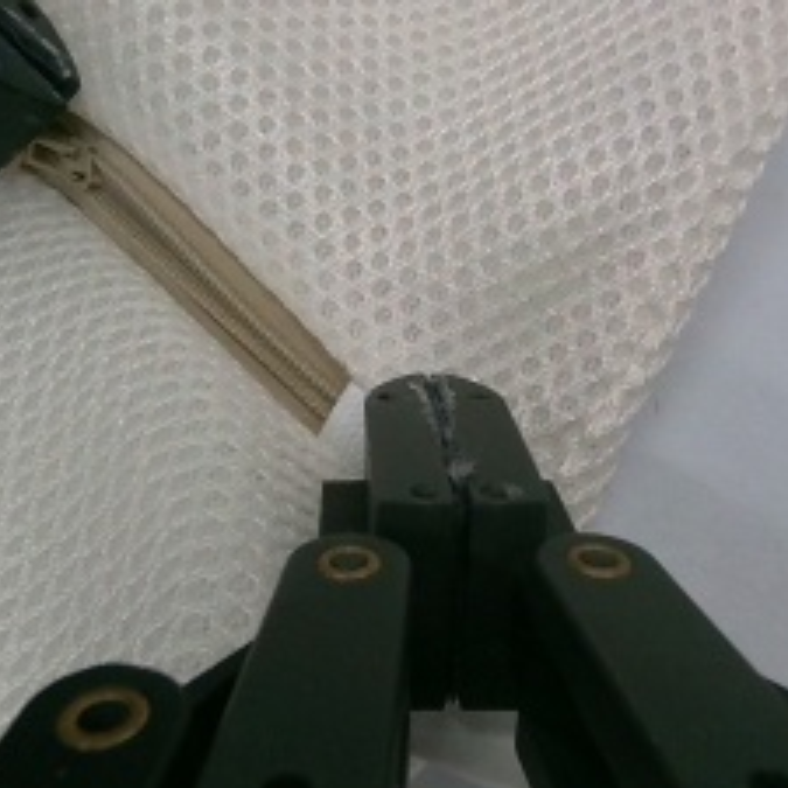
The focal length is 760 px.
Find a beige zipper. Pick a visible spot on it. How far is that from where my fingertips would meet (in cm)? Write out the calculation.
Where the fingertips would meet: pixel (444, 464), depth: about 11.2 cm
Beige zipper: pixel (208, 295), depth: about 10.8 cm
Ahead = object depth - fingertip depth = 10.8 - 11.2 = -0.4 cm
Right of the fingertips: about -3.4 cm
Down from the fingertips: about -2.4 cm
Distance = sqrt(ahead^2 + right^2 + down^2) = sqrt((-0.4)^2 + (-3.4)^2 + (-2.4)^2) = 4.2 cm
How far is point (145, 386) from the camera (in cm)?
10.2
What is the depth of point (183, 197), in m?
0.119
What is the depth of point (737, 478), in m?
0.107
